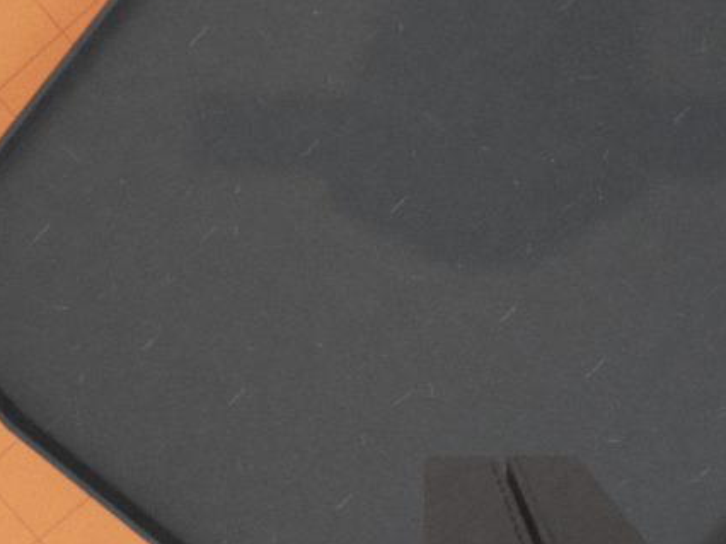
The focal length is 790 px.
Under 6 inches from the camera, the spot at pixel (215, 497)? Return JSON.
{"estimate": false}
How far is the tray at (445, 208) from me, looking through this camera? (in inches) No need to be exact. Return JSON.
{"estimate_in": 8}
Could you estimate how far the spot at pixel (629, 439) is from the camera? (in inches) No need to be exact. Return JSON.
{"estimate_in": 9}
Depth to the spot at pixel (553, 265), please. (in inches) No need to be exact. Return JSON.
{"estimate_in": 8}
